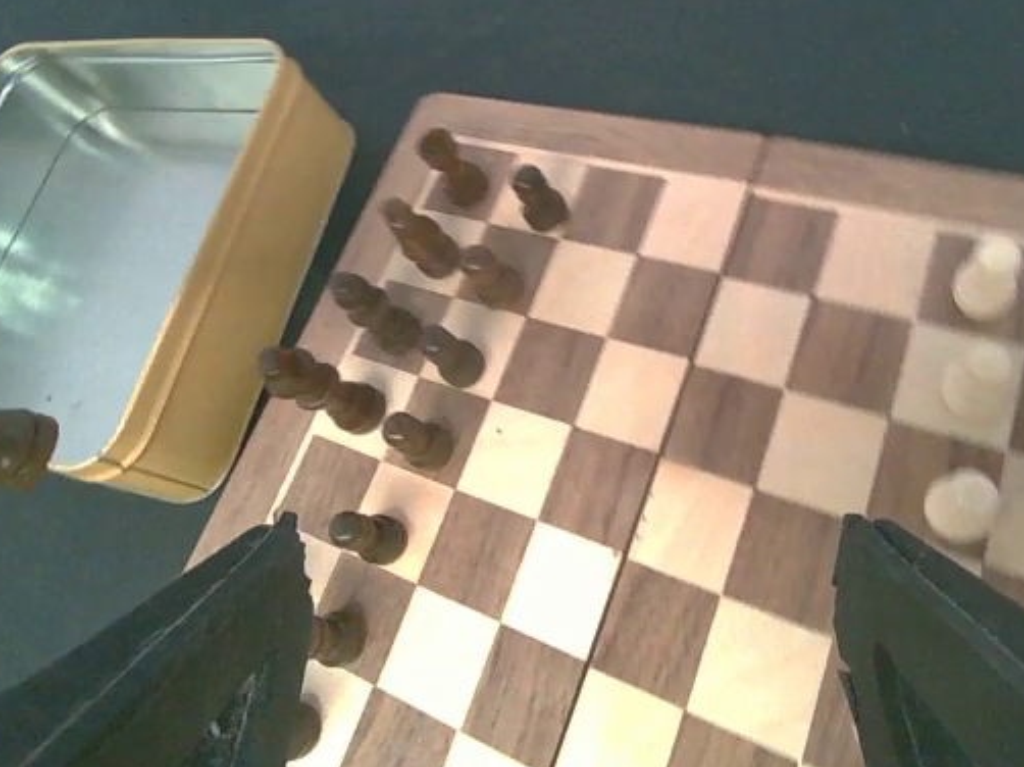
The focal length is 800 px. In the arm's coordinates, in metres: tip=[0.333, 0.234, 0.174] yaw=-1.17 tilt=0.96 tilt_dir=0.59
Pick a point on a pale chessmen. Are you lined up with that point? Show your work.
Pale chessmen: at (986, 286)
Where the gripper would land if lowered straight down: (705, 643)
Error right in the image ~ 0.086 m
Error up in the image ~ 0.087 m
Image right, in the arm's axes = (cos(yaw), sin(yaw)) = (cos(-1.17), sin(-1.17)) = (0.390, -0.921)
Image up, in the arm's axes = (-sin(yaw), cos(yaw)) = (0.921, 0.390)
Move = error right * image right + error up * image up = 0.086 * (0.390, -0.921) + 0.087 * (0.921, 0.390) = (0.114, -0.045) m
Target = tip + move = (0.333, 0.234) + (0.114, -0.045) = (0.447, 0.189) m
Distance to move = sqrt(0.114**2 + (-0.045)**2) = 0.123 m
Lined up (within 0.02 m)? 0.123 >= 0.02, so no
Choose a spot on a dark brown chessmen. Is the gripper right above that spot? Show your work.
Dark brown chessmen: at (464, 178)
Where the gripper would land if lowered straight down: (705, 643)
Error right in the image ~ -0.072 m
Error up in the image ~ 0.154 m
Image right, in the arm's axes = (cos(yaw), sin(yaw)) = (cos(-1.17), sin(-1.17)) = (0.390, -0.921)
Image up, in the arm's axes = (-sin(yaw), cos(yaw)) = (0.921, 0.390)
Move = error right * image right + error up * image up = -0.072 * (0.390, -0.921) + 0.154 * (0.921, 0.390) = (0.114, 0.126) m
Target = tip + move = (0.333, 0.234) + (0.114, 0.126) = (0.447, 0.360) m
Distance to move = sqrt(0.114**2 + 0.126**2) = 0.170 m
Lined up (within 0.02 m)? 0.170 >= 0.02, so no
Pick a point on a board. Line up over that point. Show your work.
Board: at (708, 386)
Where the gripper would land if lowered straight down: (705, 643)
Error right in the image ~ 0.006 m
Error up in the image ~ 0.071 m
Image right, in the arm's axes = (cos(yaw), sin(yaw)) = (cos(-1.17), sin(-1.17)) = (0.390, -0.921)
Image up, in the arm's axes = (-sin(yaw), cos(yaw)) = (0.921, 0.390)
Move = error right * image right + error up * image up = 0.006 * (0.390, -0.921) + 0.071 * (0.921, 0.390) = (0.068, 0.022) m
Target = tip + move = (0.333, 0.234) + (0.068, 0.022) = (0.401, 0.256) m
Distance to move = sqrt(0.068**2 + 0.022**2) = 0.071 m
Lined up already (within 0.02 m)? 0.071 >= 0.02, so no
